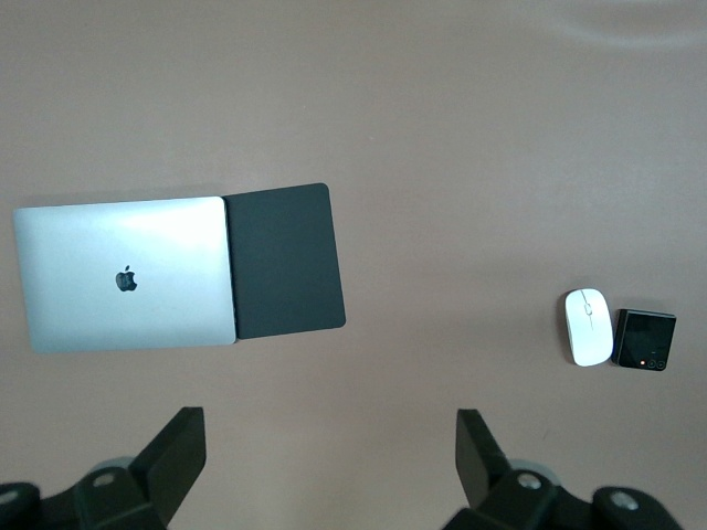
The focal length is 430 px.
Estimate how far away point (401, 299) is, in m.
0.619
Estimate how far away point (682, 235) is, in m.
0.611
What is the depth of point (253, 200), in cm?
60.6
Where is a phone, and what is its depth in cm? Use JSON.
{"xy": [645, 338], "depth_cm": 61.5}
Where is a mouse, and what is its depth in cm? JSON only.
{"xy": [589, 327], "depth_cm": 59.8}
